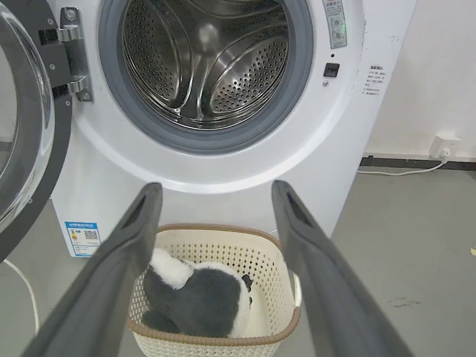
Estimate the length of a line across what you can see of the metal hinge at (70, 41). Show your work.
Real size ≈ 14.0 cm
Edges: (65, 7), (80, 101)
Size in pixels = √((80 − 65)² + (101 − 7)²) = 95 px
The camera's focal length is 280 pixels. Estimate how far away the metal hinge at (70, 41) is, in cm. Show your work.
Depth = focal length × real size / size in pixels = 280 × 14.0 / 95 = 41.3 cm
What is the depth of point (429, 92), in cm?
100.3
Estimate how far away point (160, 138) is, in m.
0.512
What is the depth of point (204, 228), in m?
0.589
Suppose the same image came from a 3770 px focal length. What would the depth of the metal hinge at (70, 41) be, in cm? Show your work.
Depth = focal length × real size / size in pixels = 3770 × 14.0 / 95 = 555.6 cm
